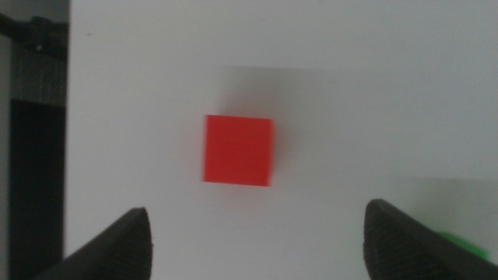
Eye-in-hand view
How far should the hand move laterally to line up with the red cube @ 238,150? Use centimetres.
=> 1.1 centimetres left
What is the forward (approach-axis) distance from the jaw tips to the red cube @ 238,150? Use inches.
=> 5.3 inches
